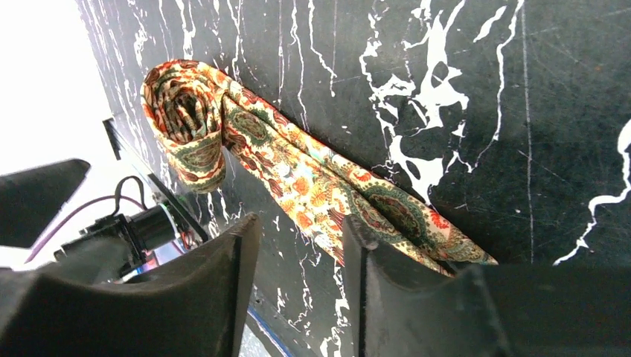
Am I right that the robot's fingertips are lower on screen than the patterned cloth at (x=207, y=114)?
yes
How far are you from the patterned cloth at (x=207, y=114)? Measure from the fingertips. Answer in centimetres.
13.3
